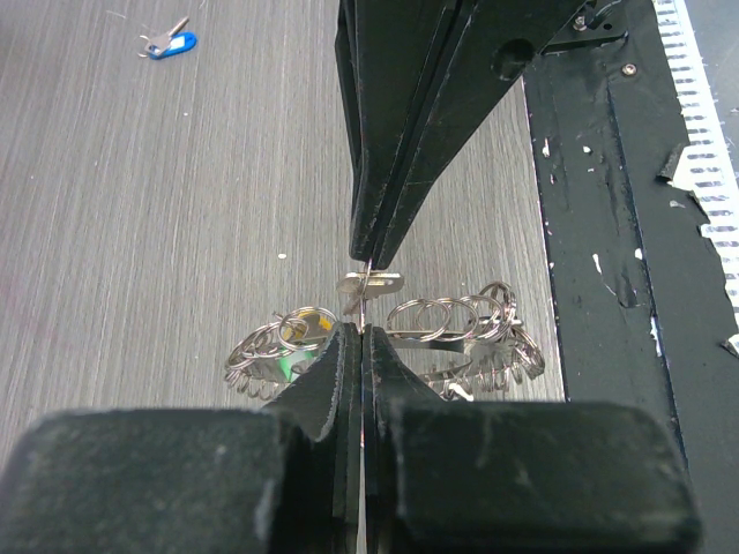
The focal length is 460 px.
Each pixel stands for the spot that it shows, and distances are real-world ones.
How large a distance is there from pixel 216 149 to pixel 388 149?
11.98 inches

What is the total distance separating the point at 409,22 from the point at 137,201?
1.146ft

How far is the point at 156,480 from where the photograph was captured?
0.031 meters

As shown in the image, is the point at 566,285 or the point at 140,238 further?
the point at 140,238

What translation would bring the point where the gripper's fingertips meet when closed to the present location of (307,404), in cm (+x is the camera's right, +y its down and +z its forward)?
(-0.8, 0.5, -6.7)

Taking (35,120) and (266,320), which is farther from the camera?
(35,120)

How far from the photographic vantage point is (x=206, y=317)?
334 mm

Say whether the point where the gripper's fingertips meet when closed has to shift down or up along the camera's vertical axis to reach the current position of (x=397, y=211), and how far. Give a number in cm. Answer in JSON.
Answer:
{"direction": "up", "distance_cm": 3.8}

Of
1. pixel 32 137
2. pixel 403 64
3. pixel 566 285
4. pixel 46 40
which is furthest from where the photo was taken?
pixel 46 40

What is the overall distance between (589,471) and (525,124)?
1.155ft

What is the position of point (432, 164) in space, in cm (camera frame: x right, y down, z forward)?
(1.6, -3.1, 12.1)

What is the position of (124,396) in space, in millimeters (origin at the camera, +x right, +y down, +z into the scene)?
(-178, 84, 324)

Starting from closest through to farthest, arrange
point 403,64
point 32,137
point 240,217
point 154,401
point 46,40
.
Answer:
point 403,64 → point 154,401 → point 240,217 → point 32,137 → point 46,40

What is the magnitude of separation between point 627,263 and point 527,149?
0.108 m

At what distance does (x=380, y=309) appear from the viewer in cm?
31.1

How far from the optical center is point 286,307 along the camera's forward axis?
1.067ft

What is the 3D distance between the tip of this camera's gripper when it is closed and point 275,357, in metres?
0.038

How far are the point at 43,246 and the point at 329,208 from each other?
0.248m

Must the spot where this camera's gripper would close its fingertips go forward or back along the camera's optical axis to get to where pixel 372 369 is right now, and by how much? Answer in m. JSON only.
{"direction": "back", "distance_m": 0.047}

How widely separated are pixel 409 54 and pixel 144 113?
38.8cm

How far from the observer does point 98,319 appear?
34.7 cm

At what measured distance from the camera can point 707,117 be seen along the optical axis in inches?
12.54

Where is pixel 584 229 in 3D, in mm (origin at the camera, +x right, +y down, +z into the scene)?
(146, -34, 308)

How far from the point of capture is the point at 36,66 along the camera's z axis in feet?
1.472

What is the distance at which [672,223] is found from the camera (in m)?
0.298

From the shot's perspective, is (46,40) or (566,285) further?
(46,40)

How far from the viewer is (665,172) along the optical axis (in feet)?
1.003
